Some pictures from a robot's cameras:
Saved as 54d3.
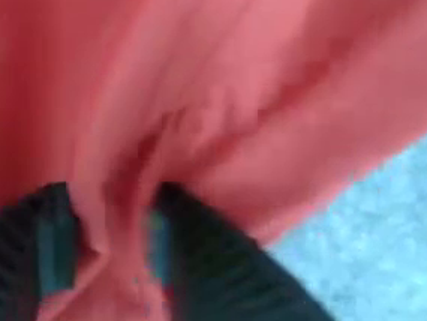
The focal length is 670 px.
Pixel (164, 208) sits 0.120 m from the camera.
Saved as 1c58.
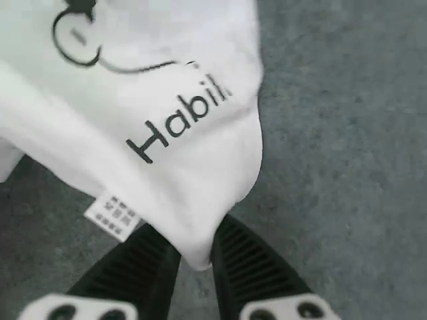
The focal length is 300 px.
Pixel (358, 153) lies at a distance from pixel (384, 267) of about 0.124 m.
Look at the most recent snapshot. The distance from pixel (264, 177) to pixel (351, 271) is 0.134 m.
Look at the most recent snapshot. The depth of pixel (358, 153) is 0.274 m.
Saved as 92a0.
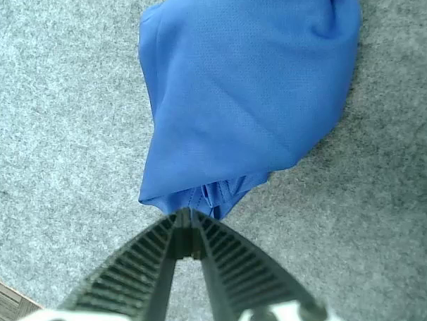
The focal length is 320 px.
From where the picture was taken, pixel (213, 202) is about 0.225 m away.
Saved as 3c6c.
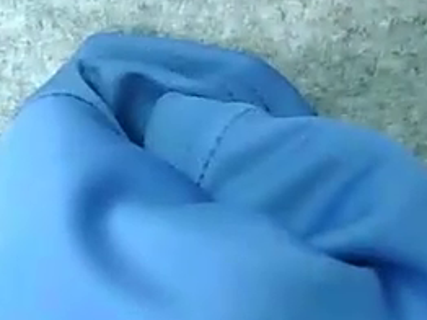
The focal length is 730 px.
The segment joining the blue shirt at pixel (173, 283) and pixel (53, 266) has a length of 0.024 m.
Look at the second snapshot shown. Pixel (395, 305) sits 0.315 m from the camera.
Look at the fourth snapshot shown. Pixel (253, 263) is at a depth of 0.134 m.
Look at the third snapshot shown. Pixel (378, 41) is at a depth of 0.223 m.
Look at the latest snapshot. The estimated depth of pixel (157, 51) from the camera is 0.195 m.
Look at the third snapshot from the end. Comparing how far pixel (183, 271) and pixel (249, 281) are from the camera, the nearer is pixel (249, 281).
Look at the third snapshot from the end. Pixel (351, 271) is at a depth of 0.290 m.
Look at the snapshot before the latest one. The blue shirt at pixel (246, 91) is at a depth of 0.183 m.
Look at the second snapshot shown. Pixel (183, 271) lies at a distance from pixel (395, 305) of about 0.236 m.
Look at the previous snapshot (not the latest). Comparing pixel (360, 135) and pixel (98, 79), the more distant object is pixel (98, 79).
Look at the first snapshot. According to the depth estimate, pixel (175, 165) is 0.123 m from the camera.
